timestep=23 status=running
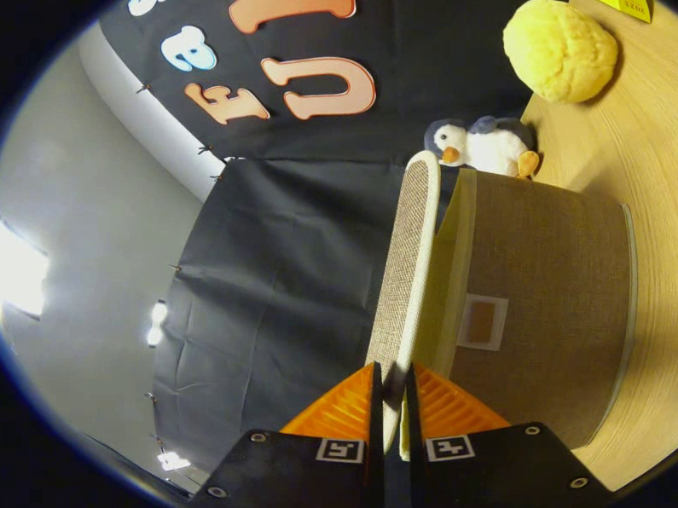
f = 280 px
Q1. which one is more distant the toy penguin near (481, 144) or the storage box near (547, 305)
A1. I think the toy penguin.

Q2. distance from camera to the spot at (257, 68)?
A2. The depth is 64.3cm.

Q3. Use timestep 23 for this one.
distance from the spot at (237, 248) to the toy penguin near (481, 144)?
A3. About 110.5cm apart.

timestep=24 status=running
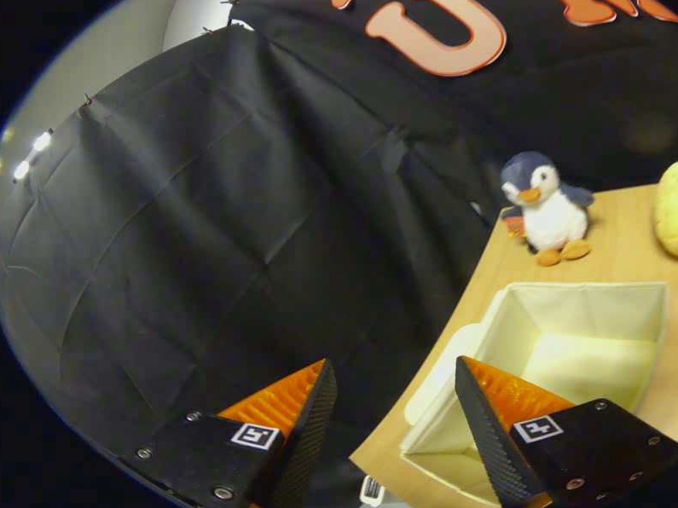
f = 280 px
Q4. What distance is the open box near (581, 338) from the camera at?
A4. The depth is 25.2cm.

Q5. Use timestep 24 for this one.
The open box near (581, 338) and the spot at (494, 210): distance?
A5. Looks like 71.5cm.

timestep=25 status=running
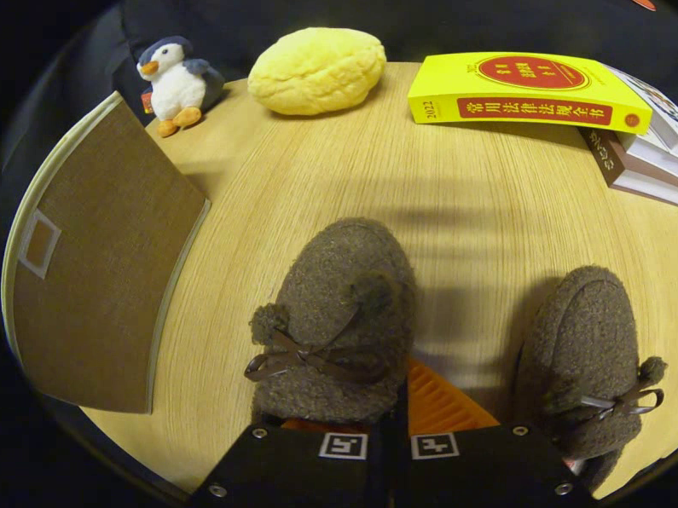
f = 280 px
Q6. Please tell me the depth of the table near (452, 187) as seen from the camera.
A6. Approximately 22.1cm.

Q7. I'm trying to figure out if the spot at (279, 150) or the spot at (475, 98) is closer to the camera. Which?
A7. The spot at (475, 98), I think.

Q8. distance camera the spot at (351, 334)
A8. About 11.1cm.

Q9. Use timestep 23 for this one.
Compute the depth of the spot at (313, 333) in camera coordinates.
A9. Roughly 95.1cm.

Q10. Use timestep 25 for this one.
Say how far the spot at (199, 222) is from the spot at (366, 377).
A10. About 24.4cm apart.

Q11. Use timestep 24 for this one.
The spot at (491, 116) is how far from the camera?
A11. It's 56.2cm away.

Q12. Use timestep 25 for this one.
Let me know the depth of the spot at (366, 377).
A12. 9.9cm from the camera.

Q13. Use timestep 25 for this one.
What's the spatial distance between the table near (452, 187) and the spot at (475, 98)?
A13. I get 11.5cm.

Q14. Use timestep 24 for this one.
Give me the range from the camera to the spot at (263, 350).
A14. That's 68.6cm.

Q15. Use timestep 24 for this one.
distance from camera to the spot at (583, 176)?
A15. It's roughly 48.0cm from the lens.

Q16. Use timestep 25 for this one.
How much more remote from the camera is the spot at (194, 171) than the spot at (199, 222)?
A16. I'd say 5.9cm.

